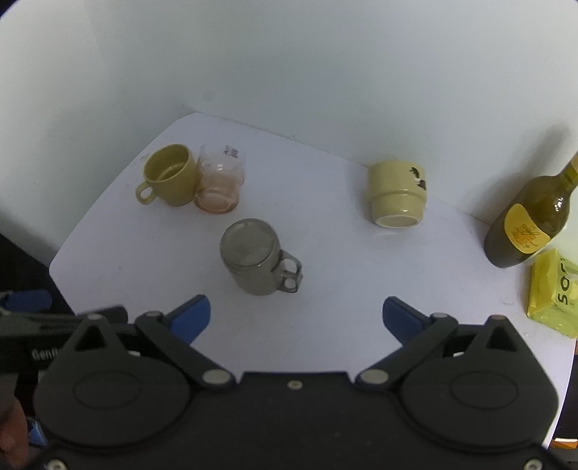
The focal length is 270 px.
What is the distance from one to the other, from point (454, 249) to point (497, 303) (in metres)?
0.107

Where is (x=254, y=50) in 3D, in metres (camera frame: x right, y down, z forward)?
(-0.061, -0.279, 0.314)

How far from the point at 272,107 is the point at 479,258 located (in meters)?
0.406

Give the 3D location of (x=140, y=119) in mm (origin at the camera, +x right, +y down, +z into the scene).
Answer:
(-398, -314, 551)

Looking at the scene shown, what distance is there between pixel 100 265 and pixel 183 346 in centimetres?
38.2

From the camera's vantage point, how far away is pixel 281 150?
1.545ft

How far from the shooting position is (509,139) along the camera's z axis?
25.7 centimetres

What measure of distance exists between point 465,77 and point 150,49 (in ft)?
1.761

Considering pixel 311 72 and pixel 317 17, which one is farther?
pixel 311 72

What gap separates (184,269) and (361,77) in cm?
34.2

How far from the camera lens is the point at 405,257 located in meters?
0.350

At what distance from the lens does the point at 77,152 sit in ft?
1.877

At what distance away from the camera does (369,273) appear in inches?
13.19

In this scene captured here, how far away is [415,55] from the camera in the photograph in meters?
0.241

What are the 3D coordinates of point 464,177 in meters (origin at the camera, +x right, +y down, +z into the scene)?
(0.253, -0.099, 0.341)

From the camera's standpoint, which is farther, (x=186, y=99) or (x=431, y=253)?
(x=186, y=99)

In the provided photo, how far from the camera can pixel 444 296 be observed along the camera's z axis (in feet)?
1.031

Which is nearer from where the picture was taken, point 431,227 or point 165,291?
point 165,291

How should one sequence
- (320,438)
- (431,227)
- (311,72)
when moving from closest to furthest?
(320,438) < (311,72) < (431,227)

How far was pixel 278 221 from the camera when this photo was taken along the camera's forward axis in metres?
0.380

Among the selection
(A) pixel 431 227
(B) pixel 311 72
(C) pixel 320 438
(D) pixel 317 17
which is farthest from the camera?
(A) pixel 431 227

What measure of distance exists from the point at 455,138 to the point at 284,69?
257 millimetres

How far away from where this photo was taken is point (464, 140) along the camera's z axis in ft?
0.975
